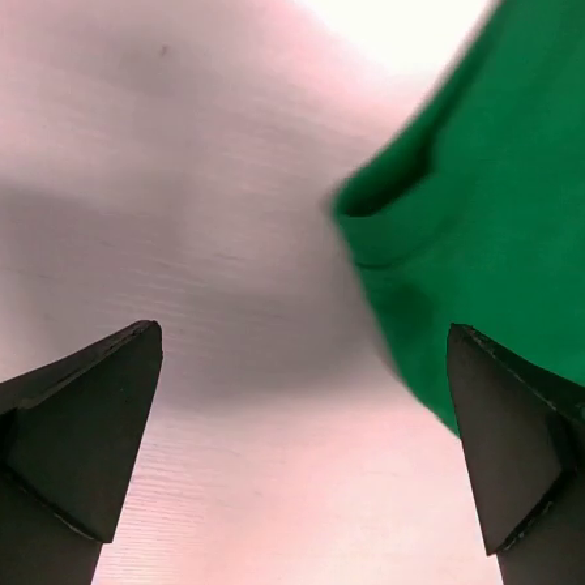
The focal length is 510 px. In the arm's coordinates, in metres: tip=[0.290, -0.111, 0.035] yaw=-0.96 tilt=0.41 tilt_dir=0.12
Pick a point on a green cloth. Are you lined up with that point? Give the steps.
Green cloth: at (556, 209)
Spot straight below the gripper: (290, 295)
Gap right in the picture ≈ 0.084 m
Gap up in the picture ≈ 0.027 m
Picture right, in the arm's axes = (cos(yaw), sin(yaw)) = (cos(-0.96), sin(-0.96)) = (0.574, -0.819)
Picture up, in the arm's axes = (-sin(yaw), cos(yaw)) = (0.819, 0.574)
Move = gap right × picture right + gap up × picture up = 0.084 × (0.574, -0.819) + 0.027 × (0.819, 0.574) = (0.070, -0.053) m
Target = tip + move = (0.290, -0.111) + (0.070, -0.053) = (0.360, -0.164) m
Distance to move = √(0.070² + (-0.053)²) = 0.088 m
Lined up (within 0.02 m)? 0.088 ≥ 0.02, so no
